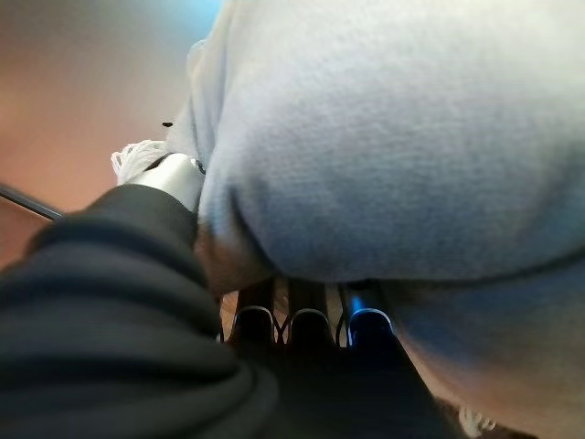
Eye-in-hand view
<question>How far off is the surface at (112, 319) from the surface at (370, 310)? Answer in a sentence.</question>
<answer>In the real scene, the surface at (370, 310) and the surface at (112, 319) are separated by 0.075 m, point to point.</answer>
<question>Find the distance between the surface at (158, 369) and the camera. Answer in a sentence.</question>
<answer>In this image, the depth of the surface at (158, 369) is roughly 0.049 m.</answer>
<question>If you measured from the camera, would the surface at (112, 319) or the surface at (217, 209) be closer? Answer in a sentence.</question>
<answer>Checking the surface at (112, 319) against the surface at (217, 209), the one with less depth is the surface at (112, 319).</answer>
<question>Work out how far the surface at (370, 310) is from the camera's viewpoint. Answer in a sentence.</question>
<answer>The surface at (370, 310) lies at roughly 0.090 m from the camera.</answer>
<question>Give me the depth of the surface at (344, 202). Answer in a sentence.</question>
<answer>Judging by eye, the surface at (344, 202) is 0.064 m from the camera.</answer>
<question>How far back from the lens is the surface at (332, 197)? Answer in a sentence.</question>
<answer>The surface at (332, 197) lies at roughly 0.065 m from the camera.</answer>
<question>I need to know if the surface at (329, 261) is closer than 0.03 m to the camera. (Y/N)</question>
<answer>N</answer>
